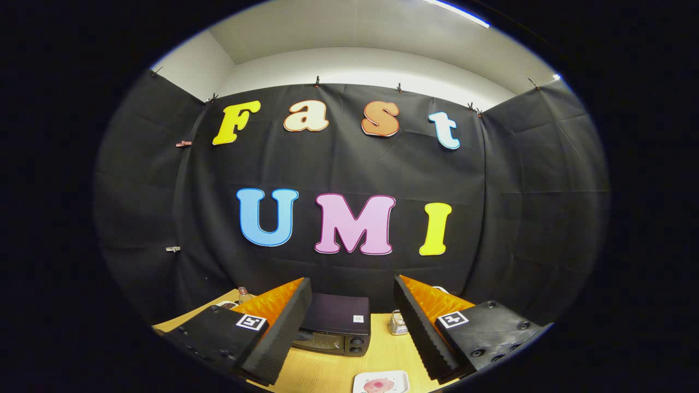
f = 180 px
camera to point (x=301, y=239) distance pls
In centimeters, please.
Maybe 75.4 centimeters.
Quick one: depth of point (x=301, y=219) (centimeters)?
75.9 centimeters from the camera.
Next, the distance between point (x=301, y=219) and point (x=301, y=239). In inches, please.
They're about 4.2 inches apart.
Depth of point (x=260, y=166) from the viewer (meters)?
0.763 meters or so.
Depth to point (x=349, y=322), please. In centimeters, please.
Around 44.5 centimeters.
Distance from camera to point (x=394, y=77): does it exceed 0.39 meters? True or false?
true
